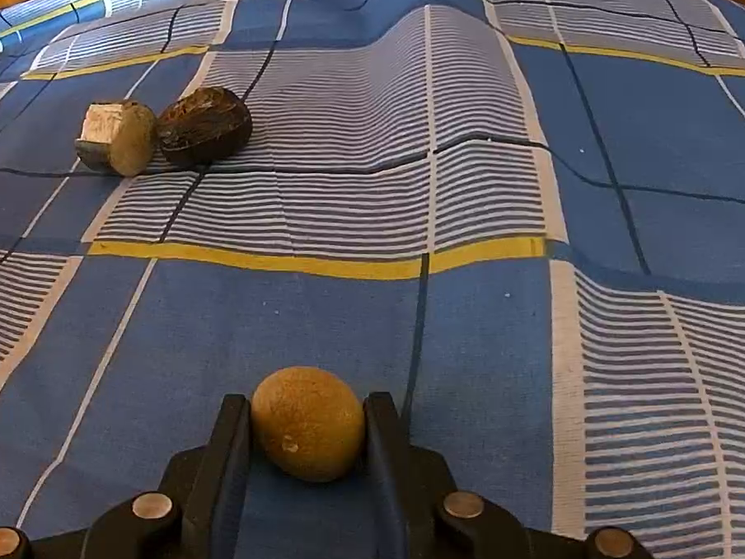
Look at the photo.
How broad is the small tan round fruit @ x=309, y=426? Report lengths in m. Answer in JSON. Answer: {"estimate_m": 0.025}
